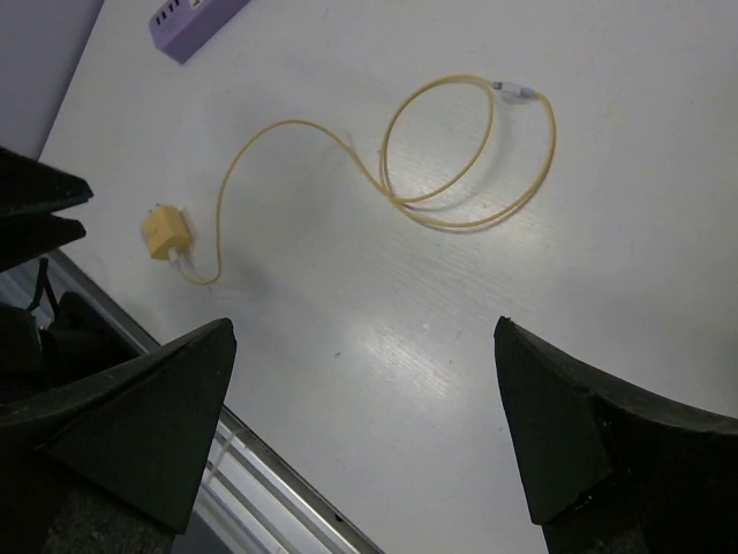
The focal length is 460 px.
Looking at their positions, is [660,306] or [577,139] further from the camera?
[577,139]

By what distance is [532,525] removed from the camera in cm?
31.1

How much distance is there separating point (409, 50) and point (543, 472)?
0.377 m

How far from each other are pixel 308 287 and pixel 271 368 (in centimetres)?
8.3

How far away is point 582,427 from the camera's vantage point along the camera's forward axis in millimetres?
83

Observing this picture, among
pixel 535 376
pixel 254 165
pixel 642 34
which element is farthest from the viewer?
pixel 254 165

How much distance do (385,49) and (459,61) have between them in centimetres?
7.3

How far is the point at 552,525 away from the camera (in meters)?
0.098

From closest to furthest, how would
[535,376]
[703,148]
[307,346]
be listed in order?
[535,376], [703,148], [307,346]

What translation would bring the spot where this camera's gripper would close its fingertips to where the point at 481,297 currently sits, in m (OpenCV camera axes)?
(0.083, -0.001, 0.194)

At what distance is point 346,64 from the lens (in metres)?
0.420

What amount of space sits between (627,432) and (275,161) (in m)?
0.424

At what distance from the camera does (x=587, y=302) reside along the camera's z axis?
0.311 meters

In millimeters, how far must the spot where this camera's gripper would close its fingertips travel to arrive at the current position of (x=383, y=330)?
228

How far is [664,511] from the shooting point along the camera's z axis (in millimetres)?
61

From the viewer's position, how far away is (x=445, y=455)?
342 millimetres

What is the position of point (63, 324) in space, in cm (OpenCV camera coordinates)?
(-38.0, 6.1, 54.2)

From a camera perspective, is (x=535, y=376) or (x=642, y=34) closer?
(x=535, y=376)

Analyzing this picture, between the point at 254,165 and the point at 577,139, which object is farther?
the point at 254,165

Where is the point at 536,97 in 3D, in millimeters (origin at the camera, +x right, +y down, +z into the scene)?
(120, -134, 341)

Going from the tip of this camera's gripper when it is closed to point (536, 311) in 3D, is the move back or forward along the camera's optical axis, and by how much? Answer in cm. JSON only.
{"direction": "forward", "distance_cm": 17.6}

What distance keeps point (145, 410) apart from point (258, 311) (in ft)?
1.132

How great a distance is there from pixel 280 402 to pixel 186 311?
152mm

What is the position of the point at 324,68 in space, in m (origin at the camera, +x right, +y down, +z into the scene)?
(-0.051, -0.196, 0.431)

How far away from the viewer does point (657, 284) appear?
294 millimetres

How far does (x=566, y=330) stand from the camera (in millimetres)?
315

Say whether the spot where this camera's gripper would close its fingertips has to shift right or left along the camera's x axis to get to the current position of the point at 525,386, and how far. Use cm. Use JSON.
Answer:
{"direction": "right", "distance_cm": 4.3}
